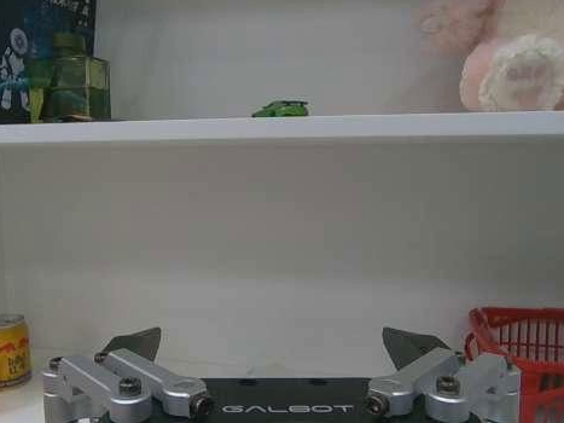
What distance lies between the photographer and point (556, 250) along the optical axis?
627mm

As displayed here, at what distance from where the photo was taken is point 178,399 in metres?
0.12

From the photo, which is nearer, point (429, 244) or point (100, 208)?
point (429, 244)

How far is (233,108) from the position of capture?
26.19 inches

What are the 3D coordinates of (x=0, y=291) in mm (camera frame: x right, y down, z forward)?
(-462, 132, 741)

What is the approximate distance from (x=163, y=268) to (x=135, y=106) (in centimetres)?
24.4

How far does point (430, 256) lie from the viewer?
650 mm

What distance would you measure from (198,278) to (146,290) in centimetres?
8.8

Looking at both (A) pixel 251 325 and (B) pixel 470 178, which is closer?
(B) pixel 470 178

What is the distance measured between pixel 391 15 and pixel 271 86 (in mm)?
177

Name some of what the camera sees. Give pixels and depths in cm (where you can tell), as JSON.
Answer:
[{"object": "red basket", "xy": [562, 384], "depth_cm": 46.5}, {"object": "small can", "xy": [7, 349], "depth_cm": 60.0}, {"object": "tiny green car", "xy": [279, 109]}]

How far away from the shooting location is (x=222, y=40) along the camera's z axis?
2.159 ft

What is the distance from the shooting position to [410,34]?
0.62 meters

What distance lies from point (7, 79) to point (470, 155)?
57.5cm

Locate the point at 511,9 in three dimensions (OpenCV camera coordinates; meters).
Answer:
(0.225, -0.199, 0.490)

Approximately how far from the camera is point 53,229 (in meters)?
0.73

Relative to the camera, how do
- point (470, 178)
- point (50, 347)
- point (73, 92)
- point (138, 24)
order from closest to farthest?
point (73, 92), point (470, 178), point (138, 24), point (50, 347)

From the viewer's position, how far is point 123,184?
702 millimetres
